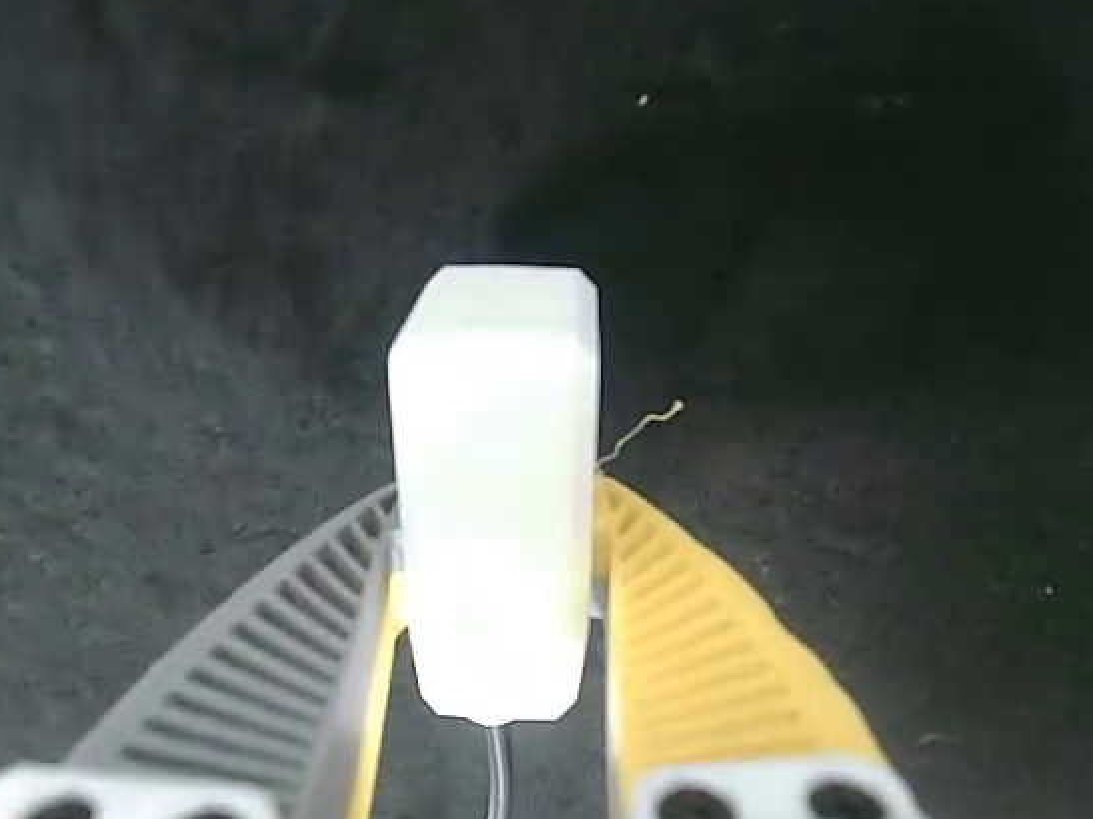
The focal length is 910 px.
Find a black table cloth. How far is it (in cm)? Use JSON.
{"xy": [122, 200], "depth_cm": 13.1}
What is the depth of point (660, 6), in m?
0.117
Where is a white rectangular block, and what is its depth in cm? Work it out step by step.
Position in the image: (494, 462)
Endpoints: (396, 496), (592, 496)
Size in the image = 592 - 396 = 196 px
True size ≈ 2.2 cm
Depth = focal length × true size / size in the image = 910 × 2.2 / 196 = 10.2 cm
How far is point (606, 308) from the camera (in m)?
0.134
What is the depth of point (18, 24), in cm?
12.2
